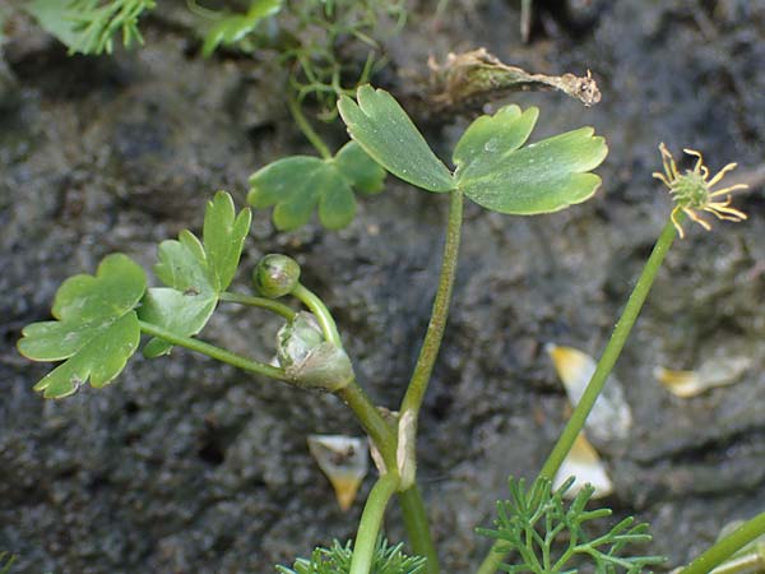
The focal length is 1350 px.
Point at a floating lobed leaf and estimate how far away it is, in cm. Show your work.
Pixel: (481, 157)
Edge pixels: (343, 119), (598, 180)
Apparent size = √((598 - 343)² + (180 - 119)²) = 262 px
Real size ≈ 2.4 cm
Depth = focal length · real size / apparent size = 1350 · 2.4 / 262 = 12.4 cm
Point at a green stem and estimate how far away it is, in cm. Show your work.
Pixel: (611, 353)
Edge pixels: (547, 478), (672, 223)
Apparent size = √((672 - 547)² + (478 - 223)²) = 284 px
Real size ≈ 2.6 cm
Depth = focal length · real size / apparent size = 1350 · 2.6 / 284 = 12.4 cm
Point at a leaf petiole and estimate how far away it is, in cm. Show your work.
Pixel: (214, 352)
Edge pixels: (139, 325), (288, 379)
Apparent size = √((288 - 139)² + (379 - 325)²) = 158 px
Real size ≈ 1.4 cm
Depth = focal length · real size / apparent size = 1350 · 1.4 / 158 = 12.0 cm
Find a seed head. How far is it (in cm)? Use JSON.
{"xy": [698, 190], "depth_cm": 12.2}
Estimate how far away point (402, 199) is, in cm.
16.3
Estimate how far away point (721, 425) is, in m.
0.161
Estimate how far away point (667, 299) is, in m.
0.167
